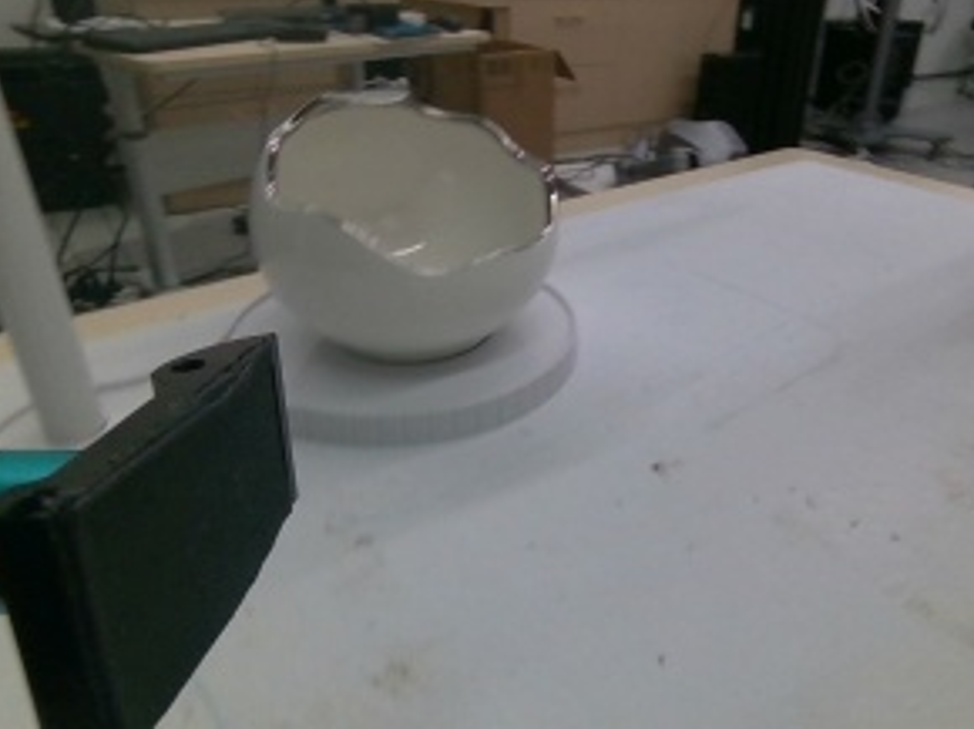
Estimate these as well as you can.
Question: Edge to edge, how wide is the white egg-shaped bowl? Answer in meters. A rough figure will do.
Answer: 0.12

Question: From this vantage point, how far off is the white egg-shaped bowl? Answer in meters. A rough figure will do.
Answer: 0.37

